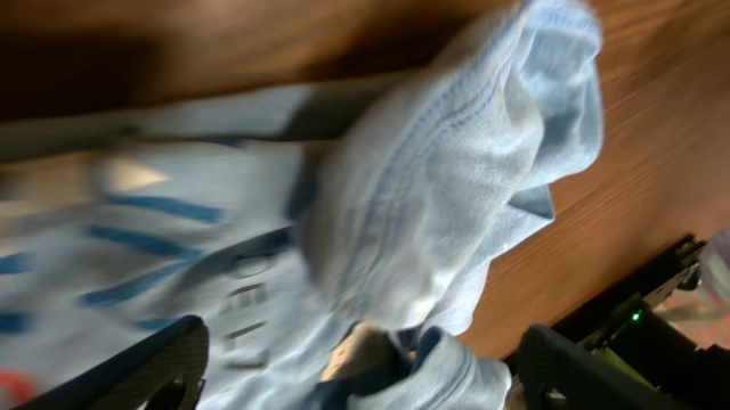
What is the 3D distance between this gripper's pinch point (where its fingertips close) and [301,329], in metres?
0.05

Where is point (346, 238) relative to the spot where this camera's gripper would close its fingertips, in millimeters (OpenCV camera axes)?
(-5, -24, 12)

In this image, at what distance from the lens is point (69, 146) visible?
10.2 cm

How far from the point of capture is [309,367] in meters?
0.16

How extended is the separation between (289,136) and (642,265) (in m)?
0.48

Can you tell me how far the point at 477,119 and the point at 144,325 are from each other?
4.59 inches

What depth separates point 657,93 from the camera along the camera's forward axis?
0.770 feet

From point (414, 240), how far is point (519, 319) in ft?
0.92

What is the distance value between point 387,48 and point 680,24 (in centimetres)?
18.8

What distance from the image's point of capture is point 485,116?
107 mm

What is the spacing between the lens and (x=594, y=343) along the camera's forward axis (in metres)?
0.40

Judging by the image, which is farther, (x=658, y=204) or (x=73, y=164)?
(x=658, y=204)

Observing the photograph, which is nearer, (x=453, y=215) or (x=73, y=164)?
(x=73, y=164)

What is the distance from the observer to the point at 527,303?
32.9 centimetres

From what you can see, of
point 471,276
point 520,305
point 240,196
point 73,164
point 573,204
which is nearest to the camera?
point 73,164

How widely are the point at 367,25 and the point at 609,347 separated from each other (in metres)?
0.43

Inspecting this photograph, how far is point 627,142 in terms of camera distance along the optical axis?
253 millimetres

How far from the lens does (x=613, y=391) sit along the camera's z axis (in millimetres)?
62

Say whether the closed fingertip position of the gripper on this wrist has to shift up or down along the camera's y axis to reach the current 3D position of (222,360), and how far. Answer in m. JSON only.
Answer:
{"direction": "down", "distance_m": 0.020}

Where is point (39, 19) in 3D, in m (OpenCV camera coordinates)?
(-0.077, -0.044, 0.087)

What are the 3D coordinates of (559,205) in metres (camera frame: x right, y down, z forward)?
(0.134, -0.001, 0.257)

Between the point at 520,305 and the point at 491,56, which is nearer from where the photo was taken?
the point at 491,56

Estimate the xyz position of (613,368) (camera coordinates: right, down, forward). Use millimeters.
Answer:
(46, 30, 68)

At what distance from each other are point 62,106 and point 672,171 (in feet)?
1.35

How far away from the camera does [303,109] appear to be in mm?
122

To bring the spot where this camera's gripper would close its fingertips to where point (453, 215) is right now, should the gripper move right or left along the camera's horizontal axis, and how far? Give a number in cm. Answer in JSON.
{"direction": "right", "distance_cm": 2.8}

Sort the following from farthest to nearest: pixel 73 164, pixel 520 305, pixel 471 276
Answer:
pixel 520 305 → pixel 471 276 → pixel 73 164
